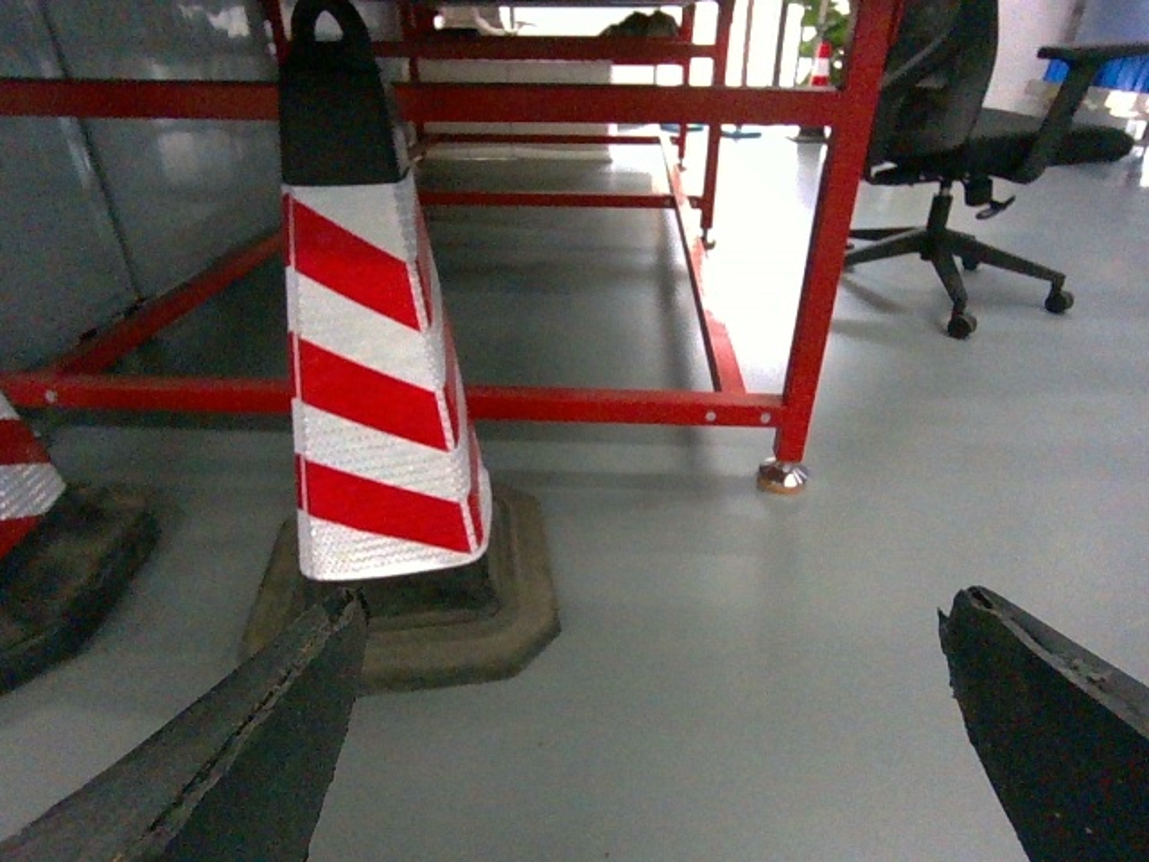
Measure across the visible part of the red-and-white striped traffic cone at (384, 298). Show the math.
True span ~ 51.3 cm
Edges: (373, 56), (397, 573)
Span in the image = sqrt((397 - 373)**2 + (573 - 56)**2) = 518 px
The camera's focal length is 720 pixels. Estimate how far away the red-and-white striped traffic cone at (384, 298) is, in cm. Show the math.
Depth = focal length * true span / span in the image = 720 * 51.3 / 518 = 71.3 cm
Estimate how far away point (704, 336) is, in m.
1.352
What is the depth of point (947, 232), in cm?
184.4
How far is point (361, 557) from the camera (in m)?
0.791
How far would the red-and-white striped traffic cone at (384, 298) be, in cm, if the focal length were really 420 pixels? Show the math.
Depth = focal length * true span / span in the image = 420 * 51.3 / 518 = 41.6 cm
